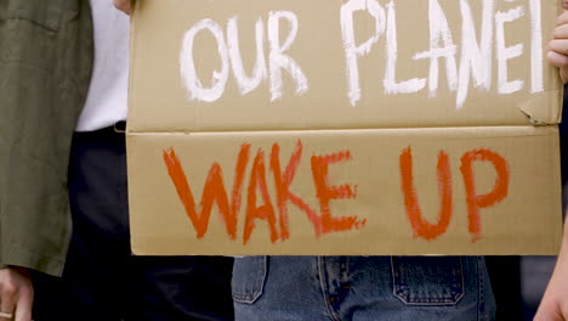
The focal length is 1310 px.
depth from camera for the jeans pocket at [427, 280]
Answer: 2.04 metres
